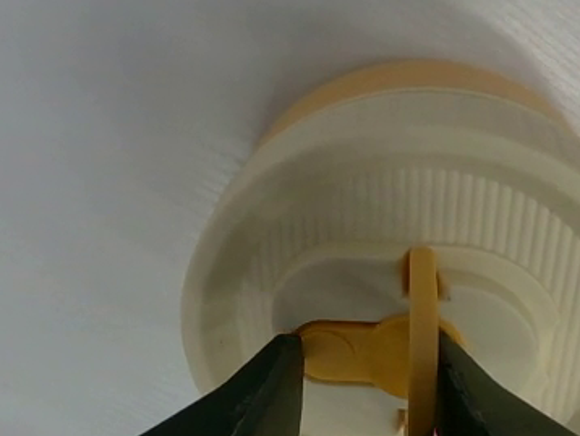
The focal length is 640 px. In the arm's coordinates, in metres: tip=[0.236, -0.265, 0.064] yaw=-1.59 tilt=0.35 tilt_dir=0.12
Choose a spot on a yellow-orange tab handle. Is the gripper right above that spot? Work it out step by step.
Yellow-orange tab handle: pixel (418, 363)
Spot straight below the gripper: (362, 348)
Gap right in the image ~ 0.012 m
Gap up in the image ~ 0.012 m (as if seen from straight overhead; perspective puts the point's pixel below the landing spot)
Image right, in the arm's axes = (cos(yaw), sin(yaw)) = (cos(-1.59), sin(-1.59)) = (-0.019, -1.000)
Image up, in the arm's axes = (-sin(yaw), cos(yaw)) = (1.000, -0.019)
Move = gap right * image right + gap up * image up = 0.012 * (-0.019, -1.000) + 0.012 * (1.000, -0.019) = (0.012, -0.012) m
Goal = tip + move = (0.236, -0.265) + (0.012, -0.012) = (0.248, -0.277) m
Distance to move = sqrt(0.012**2 + (-0.012)**2) = 0.017 m
Lined up (within 0.02 m)? 0.017 < 0.02, so yes
